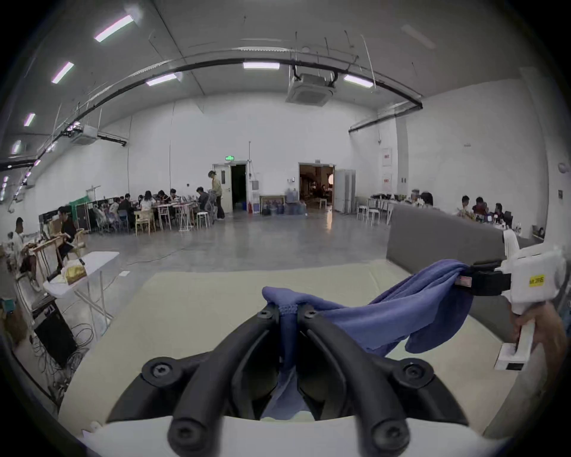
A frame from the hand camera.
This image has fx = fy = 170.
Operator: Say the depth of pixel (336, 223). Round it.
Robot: 523 centimetres
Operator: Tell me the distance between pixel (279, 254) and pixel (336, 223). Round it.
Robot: 294 centimetres
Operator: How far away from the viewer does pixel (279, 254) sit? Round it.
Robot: 293 centimetres
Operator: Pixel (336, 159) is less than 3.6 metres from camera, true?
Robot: no
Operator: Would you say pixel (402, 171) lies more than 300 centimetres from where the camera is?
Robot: yes
